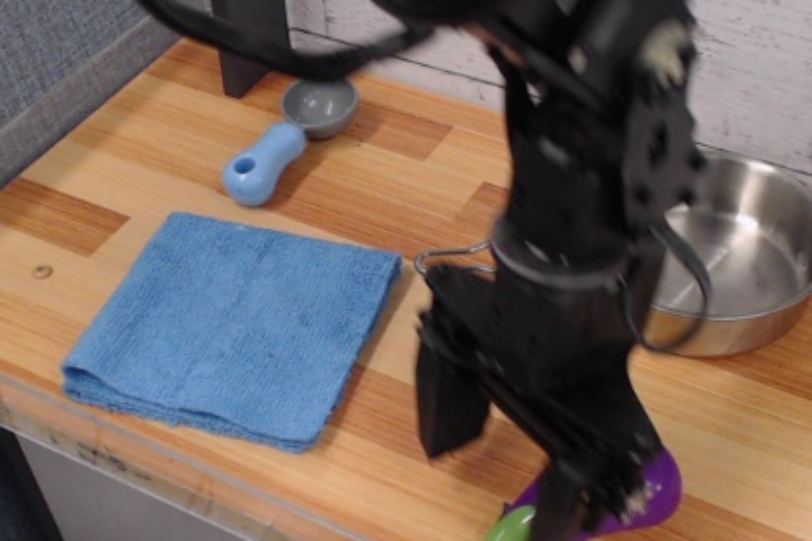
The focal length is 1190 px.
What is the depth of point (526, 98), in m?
0.323
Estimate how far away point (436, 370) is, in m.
0.388
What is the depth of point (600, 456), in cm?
34.9
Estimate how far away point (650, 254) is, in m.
0.347
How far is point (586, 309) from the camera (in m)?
0.341
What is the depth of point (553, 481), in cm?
35.7
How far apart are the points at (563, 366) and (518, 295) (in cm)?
2.6
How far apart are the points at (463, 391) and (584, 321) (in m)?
0.073
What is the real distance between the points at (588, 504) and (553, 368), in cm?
4.3
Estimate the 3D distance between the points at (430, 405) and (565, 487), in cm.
6.6
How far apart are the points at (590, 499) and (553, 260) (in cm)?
7.6
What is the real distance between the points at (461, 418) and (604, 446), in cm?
7.4
